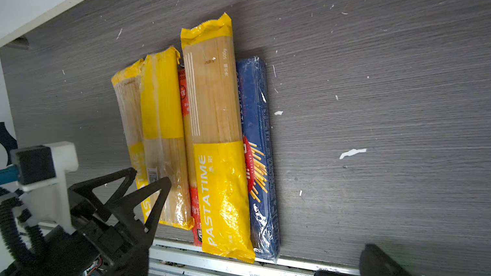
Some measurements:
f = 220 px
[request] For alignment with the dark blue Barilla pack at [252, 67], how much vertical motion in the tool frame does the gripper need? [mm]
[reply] Up by 25mm.
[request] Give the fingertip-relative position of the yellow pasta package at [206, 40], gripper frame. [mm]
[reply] Left by 75mm, then up by 56mm, then forward by 246mm.
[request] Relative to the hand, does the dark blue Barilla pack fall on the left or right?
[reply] Left.
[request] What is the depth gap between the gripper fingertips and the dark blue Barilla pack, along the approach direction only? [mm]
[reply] Around 239mm.
